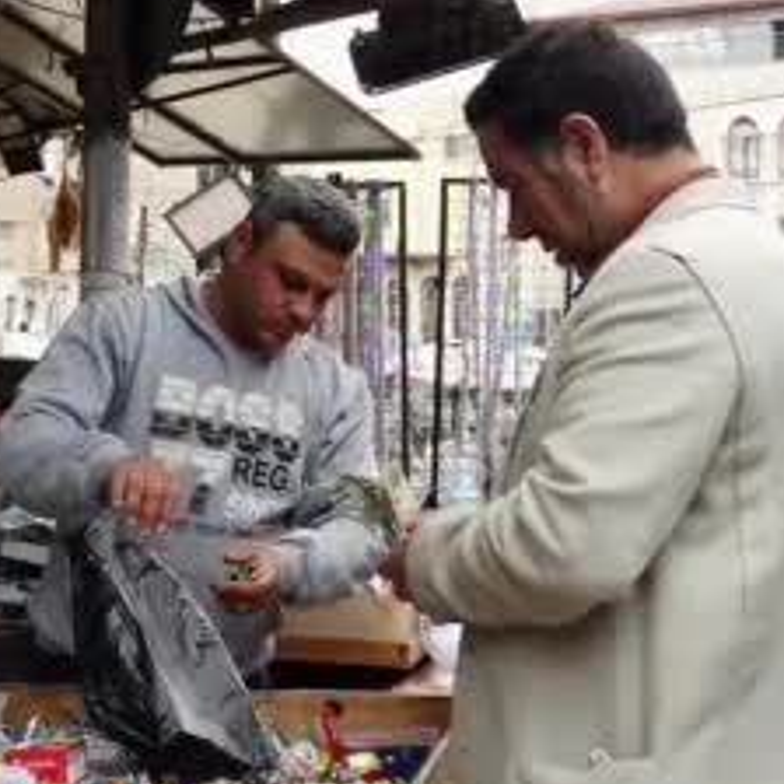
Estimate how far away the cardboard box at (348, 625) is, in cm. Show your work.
Opposite edges: (278, 625), (421, 634)
True span ≈ 33.3 cm
Apparent span = √((421 - 278)² + (634 - 625)²) = 143 px
Focal length ≈ 1610 px
Distance from the camera = focal length × true span / apparent span = 1610 × 33.3 / 143 = 374.9 cm
